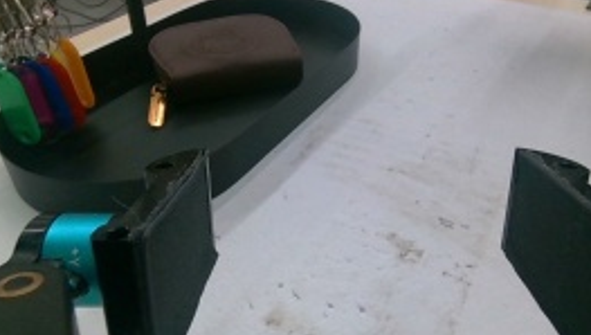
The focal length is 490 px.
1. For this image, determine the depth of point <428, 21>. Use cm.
48.4
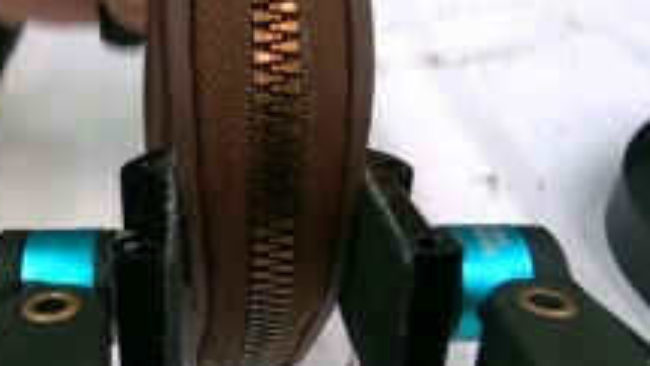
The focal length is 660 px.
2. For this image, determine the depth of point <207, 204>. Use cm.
9.2
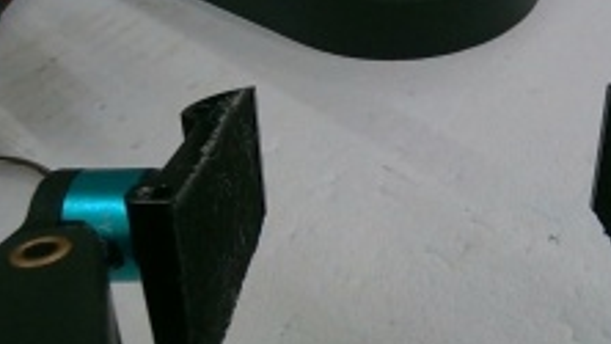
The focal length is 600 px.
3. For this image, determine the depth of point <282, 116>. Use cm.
24.5
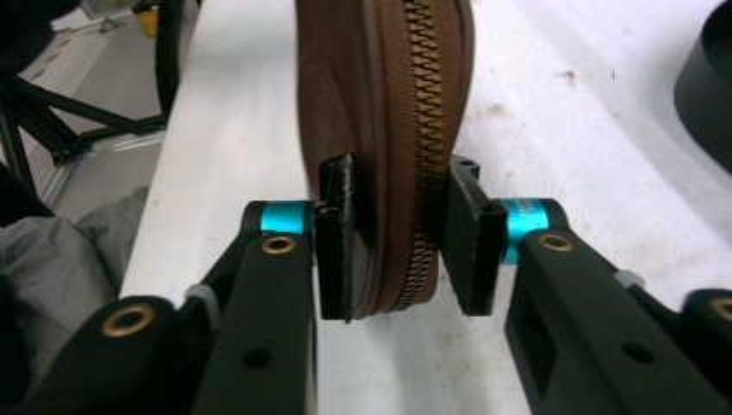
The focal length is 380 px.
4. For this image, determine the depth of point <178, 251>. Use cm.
18.9
